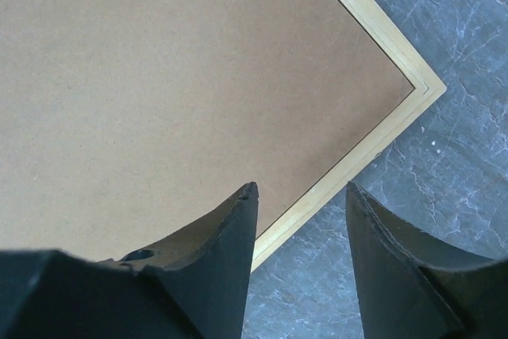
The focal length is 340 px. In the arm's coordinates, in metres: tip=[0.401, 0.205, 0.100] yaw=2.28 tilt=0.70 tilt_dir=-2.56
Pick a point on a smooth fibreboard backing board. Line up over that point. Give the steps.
Smooth fibreboard backing board: at (180, 80)
Spot straight below the gripper: (289, 152)
Offset right in the image ≈ -0.068 m
Offset up in the image ≈ 0.047 m
Image right, in the arm's axes = (cos(yaw), sin(yaw)) = (cos(2.28), sin(2.28)) = (-0.651, 0.759)
Image up, in the arm's axes = (-sin(yaw), cos(yaw)) = (-0.759, -0.651)
Move = offset right × image right + offset up × image up = -0.068 × (-0.651, 0.759) + 0.047 × (-0.759, -0.651) = (0.009, -0.082) m
Goal = tip + move = (0.401, 0.205) + (0.009, -0.082) = (0.410, 0.123) m
Length of the move = √(0.009² + (-0.082)²) = 0.082 m
Lined up before moving (within 0.02 m)? 0.082 ≥ 0.02, so no
